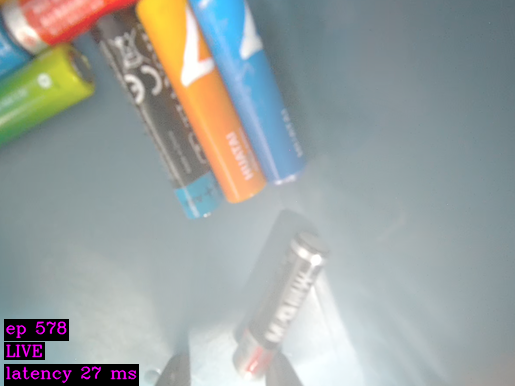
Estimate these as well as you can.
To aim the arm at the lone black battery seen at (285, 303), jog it 0.01 m right and 0.03 m up.
